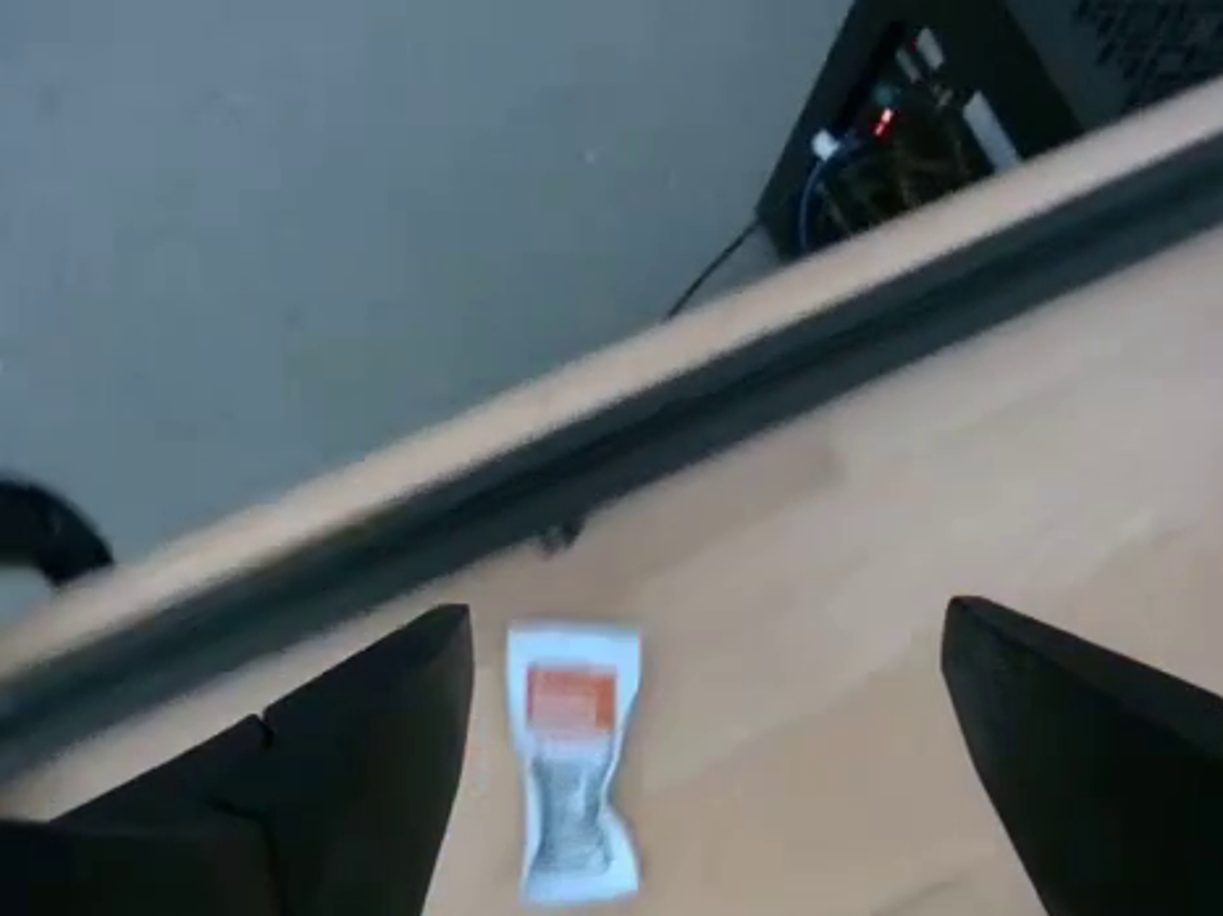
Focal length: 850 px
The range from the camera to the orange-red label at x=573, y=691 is 20 centimetres.
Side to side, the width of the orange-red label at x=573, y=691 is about 2 centimetres.
